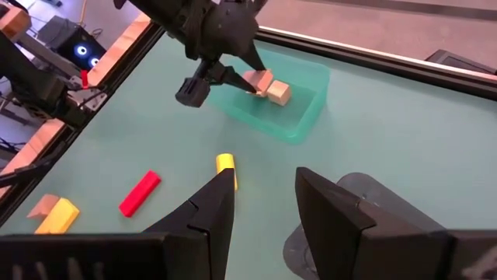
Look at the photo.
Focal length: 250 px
How far do I need to slide sideways to line up with the red block near 142,190?
20.8 cm left
How much does the wrist need to advance for the fingertips to be even with the red block near 142,190?
about 31.6 cm
Which way, up or down in its own camera frame, should the end effector shift to point directly at the red block near 142,190?
down
